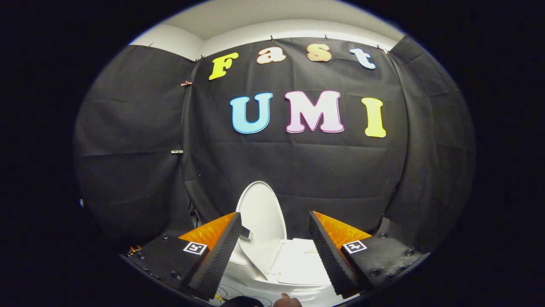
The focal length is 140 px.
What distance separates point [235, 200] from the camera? 0.946m
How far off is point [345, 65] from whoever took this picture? 0.716m
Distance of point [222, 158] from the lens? 0.930m
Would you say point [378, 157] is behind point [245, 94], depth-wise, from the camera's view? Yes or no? No
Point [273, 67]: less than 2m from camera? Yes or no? Yes
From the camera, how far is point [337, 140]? 0.756m
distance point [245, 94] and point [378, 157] 1.006m
